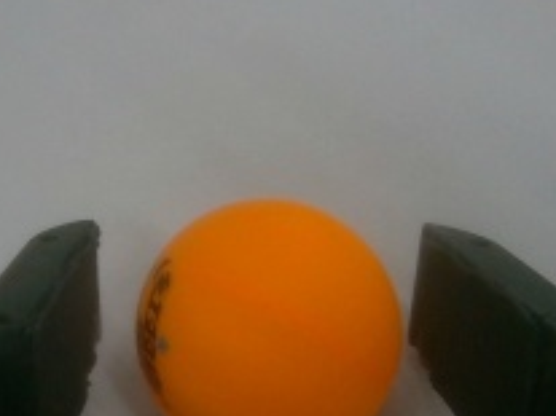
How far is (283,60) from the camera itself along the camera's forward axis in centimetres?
15.3

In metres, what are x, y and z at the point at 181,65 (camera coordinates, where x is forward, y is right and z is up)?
(0.150, -0.025, 0.037)

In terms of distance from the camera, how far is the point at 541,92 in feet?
0.499

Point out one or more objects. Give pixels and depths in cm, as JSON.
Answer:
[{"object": "small round orange ball", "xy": [269, 331], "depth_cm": 7.6}]

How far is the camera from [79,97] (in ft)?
0.465

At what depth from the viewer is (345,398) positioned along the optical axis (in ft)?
0.260

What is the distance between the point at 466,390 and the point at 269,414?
0.090ft

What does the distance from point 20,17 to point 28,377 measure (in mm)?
128

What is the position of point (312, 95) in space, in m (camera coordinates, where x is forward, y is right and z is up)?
(0.147, 0.008, 0.028)

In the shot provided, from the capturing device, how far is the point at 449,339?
8.7 cm

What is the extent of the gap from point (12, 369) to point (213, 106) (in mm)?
95

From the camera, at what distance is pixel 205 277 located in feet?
0.255

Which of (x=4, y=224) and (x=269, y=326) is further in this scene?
(x=4, y=224)

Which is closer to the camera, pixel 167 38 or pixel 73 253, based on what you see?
pixel 73 253

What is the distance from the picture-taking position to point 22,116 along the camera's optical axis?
13.8 cm

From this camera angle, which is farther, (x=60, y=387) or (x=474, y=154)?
(x=474, y=154)

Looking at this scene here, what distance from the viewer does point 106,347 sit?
0.110 m
